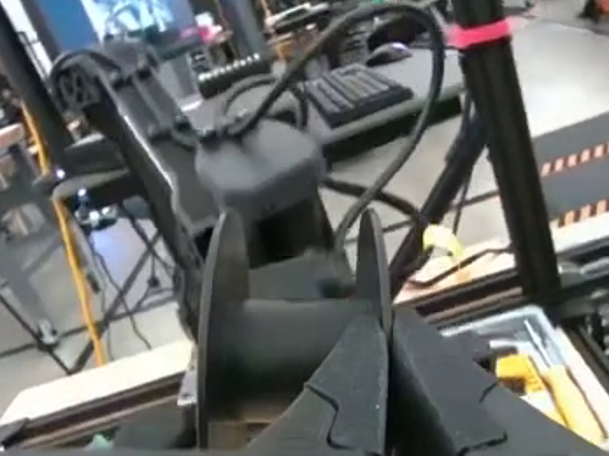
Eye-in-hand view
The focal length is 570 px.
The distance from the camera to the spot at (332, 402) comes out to 67 mm.
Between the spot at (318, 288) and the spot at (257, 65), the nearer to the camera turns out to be the spot at (318, 288).
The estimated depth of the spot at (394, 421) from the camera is 83 mm.
